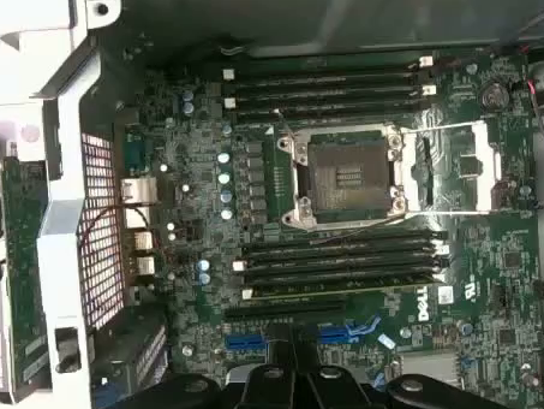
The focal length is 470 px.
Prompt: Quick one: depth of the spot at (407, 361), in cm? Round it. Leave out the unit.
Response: 36

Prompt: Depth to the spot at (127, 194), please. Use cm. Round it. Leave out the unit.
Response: 32

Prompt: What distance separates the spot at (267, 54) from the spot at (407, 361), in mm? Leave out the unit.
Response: 251

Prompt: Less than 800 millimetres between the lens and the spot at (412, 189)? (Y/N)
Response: Y.

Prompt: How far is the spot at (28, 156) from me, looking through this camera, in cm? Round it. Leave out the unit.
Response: 21

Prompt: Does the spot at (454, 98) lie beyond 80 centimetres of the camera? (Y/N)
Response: N.

